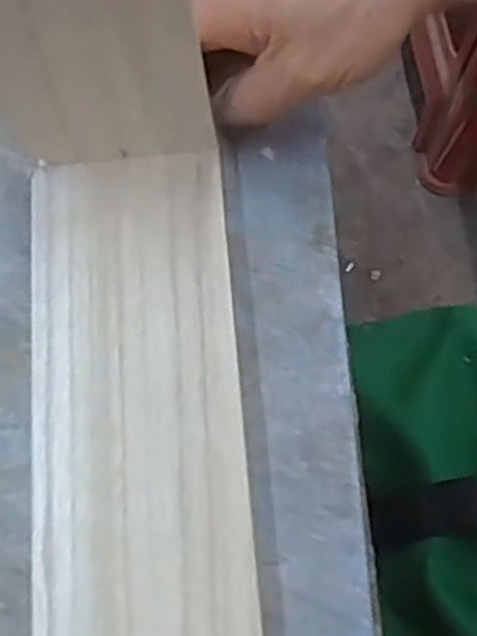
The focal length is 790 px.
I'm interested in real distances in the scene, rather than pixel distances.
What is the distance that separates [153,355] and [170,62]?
0.126 metres

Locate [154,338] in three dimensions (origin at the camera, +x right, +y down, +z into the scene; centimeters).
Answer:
(-3.6, 0.7, 35.2)

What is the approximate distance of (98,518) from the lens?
333mm

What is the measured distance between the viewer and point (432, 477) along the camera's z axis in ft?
1.353

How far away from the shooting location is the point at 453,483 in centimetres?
40.8

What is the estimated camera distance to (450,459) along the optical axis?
41.1 centimetres

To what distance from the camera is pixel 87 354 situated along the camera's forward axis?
352 millimetres

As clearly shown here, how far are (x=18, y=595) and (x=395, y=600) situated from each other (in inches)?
8.02

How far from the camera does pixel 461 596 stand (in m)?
0.399

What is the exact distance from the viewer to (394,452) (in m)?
0.428

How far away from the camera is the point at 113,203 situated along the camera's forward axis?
1.202 ft

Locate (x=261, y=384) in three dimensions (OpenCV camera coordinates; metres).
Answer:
(0.011, 0.028, 0.352)

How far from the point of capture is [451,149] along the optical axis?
3.094 ft

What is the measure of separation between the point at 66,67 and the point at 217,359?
0.138 m

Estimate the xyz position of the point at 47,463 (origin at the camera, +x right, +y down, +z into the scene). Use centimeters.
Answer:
(-7.9, 5.9, 34.4)
